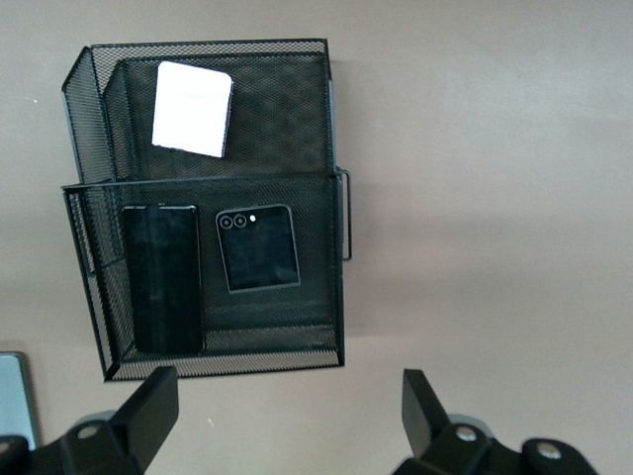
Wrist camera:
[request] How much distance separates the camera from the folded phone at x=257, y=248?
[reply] 49.8 cm
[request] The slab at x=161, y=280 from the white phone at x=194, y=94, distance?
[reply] 21.7 cm
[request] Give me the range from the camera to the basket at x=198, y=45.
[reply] 40.6 cm
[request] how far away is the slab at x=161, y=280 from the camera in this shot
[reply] 44.0 cm
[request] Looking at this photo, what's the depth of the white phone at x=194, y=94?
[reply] 43.6 cm
